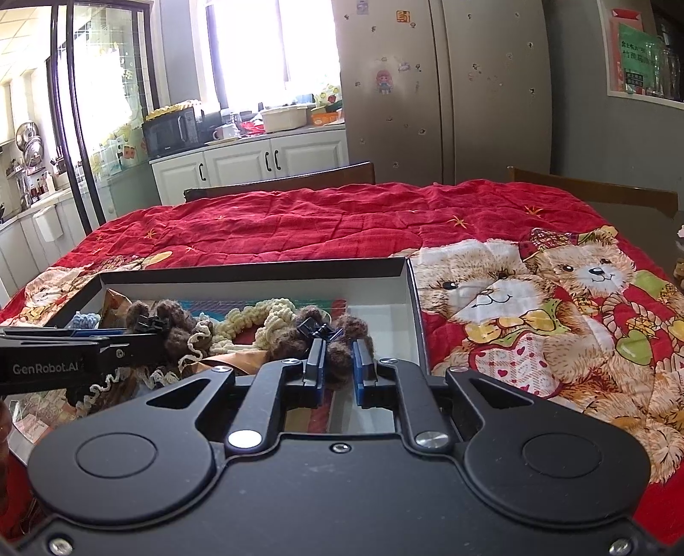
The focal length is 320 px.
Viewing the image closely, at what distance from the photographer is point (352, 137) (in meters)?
1.23

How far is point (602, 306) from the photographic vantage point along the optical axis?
19.9 centimetres

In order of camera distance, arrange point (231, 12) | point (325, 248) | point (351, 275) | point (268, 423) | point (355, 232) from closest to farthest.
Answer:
point (268, 423) < point (351, 275) < point (325, 248) < point (355, 232) < point (231, 12)

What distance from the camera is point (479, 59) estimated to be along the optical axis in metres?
0.97

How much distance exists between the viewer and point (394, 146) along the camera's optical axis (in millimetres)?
1224

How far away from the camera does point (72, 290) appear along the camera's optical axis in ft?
1.11

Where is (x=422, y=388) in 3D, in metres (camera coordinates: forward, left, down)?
(0.077, -0.021, 0.031)

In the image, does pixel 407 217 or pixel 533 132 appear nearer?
pixel 407 217

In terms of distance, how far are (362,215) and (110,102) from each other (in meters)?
2.14

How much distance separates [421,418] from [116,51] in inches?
102.30

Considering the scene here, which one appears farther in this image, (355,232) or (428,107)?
(428,107)

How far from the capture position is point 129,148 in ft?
5.67

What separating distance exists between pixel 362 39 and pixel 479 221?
1.07 metres

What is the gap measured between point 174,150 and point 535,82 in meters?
2.02

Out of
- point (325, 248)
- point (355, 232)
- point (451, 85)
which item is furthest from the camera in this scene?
point (451, 85)

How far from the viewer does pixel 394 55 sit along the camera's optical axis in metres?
1.03

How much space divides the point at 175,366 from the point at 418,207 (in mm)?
360

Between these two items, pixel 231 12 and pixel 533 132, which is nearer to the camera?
pixel 533 132

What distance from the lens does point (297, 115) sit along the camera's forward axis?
1.64 meters

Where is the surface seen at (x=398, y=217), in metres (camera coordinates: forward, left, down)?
(0.402, -0.075, -0.067)

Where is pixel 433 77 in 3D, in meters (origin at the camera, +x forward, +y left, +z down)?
(1.053, -0.368, -0.757)

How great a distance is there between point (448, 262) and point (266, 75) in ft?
7.10

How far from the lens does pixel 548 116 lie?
1.03m
